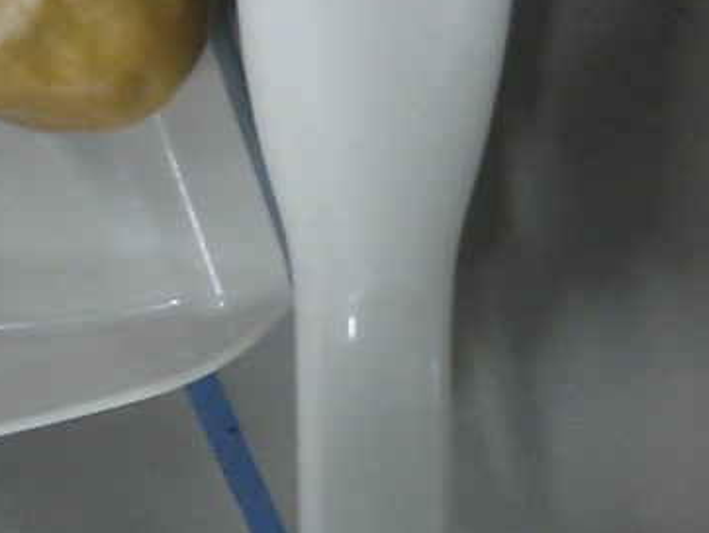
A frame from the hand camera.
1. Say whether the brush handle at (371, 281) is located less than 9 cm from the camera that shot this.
Nope.
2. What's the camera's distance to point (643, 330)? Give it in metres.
~0.208 m.
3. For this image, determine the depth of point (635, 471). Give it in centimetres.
~22.1 cm.
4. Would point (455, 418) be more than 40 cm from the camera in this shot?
Nope.
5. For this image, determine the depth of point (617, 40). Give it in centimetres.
~18.8 cm.
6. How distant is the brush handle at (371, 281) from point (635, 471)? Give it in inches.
~4.7 in.
